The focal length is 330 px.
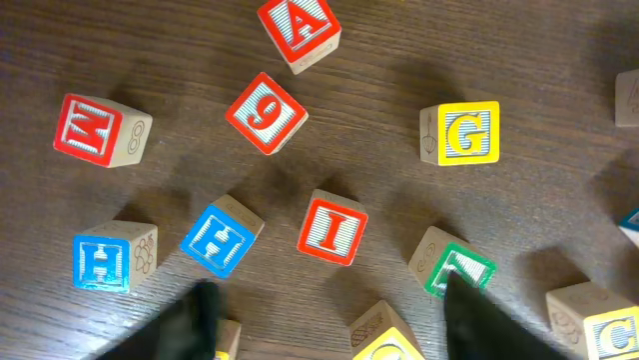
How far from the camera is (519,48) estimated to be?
189 millimetres

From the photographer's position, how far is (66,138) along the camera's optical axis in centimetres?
16.6

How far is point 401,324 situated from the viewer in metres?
0.19

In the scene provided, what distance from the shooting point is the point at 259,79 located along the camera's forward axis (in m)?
0.16

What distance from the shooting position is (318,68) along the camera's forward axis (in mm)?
193

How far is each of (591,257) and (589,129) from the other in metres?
0.08

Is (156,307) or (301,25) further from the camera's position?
(156,307)

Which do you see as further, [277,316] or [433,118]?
[277,316]

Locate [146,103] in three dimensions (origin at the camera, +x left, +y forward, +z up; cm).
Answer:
(10.5, 19.5, 4.7)

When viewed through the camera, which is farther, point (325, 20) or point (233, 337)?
point (233, 337)

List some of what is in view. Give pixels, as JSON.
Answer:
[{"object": "green cube", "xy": [455, 266]}]

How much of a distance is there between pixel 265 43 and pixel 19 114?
0.522 ft

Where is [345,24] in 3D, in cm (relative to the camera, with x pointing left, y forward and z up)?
(-1.5, 18.9, 9.1)

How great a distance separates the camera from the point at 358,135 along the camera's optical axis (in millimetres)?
197

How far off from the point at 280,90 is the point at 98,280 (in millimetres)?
141

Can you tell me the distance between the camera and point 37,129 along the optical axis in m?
0.20

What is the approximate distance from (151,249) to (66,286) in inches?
2.70

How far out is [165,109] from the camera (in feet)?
0.64
